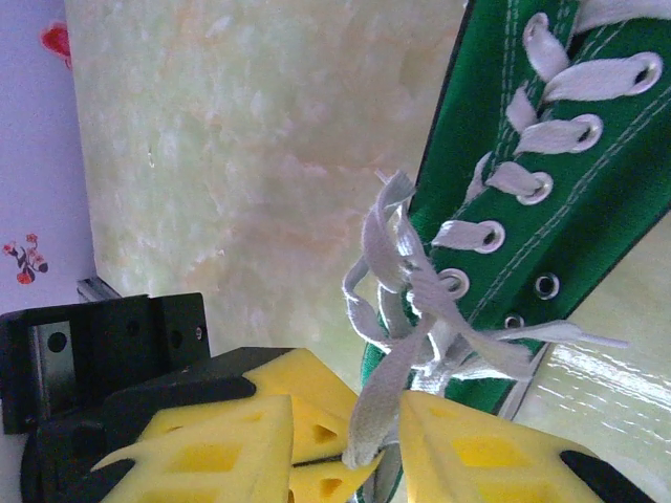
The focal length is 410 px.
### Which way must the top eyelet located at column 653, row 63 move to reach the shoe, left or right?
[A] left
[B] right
A

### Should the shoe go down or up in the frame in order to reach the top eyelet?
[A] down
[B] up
B

